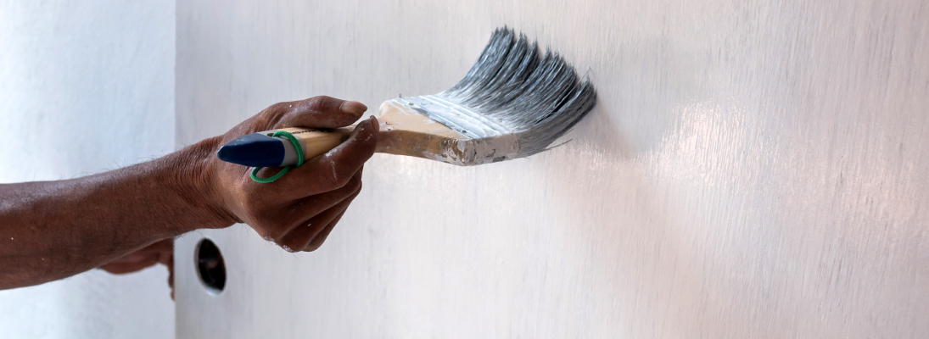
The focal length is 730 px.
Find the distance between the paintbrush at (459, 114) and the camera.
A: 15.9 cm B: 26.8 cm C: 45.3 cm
C: 45.3 cm
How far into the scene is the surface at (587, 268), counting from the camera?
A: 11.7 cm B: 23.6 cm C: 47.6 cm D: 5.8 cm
C: 47.6 cm
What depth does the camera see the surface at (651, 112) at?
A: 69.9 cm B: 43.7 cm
B: 43.7 cm
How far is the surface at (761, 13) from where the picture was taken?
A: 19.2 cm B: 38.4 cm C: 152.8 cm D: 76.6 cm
B: 38.4 cm
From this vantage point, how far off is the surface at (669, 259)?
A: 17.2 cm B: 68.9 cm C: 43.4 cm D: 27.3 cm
C: 43.4 cm
